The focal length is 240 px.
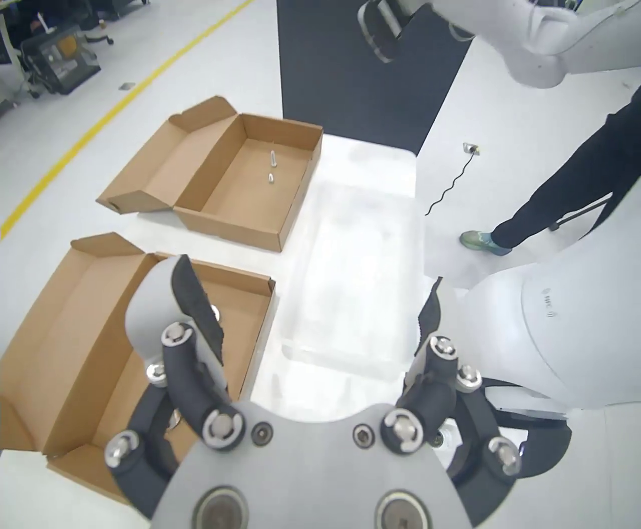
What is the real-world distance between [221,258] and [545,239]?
187.7 cm

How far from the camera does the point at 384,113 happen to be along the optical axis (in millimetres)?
1089

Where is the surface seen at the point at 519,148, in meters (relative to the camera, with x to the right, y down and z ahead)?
(1.660, -0.956, 1.808)

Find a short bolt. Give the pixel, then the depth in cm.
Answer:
(271, 178), 55.2 cm

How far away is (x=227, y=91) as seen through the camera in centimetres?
196.4

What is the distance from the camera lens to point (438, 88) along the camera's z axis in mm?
935

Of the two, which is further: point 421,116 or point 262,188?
point 421,116

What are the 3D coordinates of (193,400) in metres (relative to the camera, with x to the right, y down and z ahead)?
(-0.033, 0.037, 0.065)

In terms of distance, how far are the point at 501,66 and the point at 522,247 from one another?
260.2 cm

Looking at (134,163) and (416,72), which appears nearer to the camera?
(134,163)

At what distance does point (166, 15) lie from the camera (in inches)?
106.53

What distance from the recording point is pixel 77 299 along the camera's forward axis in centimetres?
43.6

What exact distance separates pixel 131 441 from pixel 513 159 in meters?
2.466

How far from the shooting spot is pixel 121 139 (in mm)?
1646

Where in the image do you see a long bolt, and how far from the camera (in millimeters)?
(273, 157), 564 millimeters

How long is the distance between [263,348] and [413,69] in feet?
3.774

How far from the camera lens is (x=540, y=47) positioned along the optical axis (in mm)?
353

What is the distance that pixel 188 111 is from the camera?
2.014ft
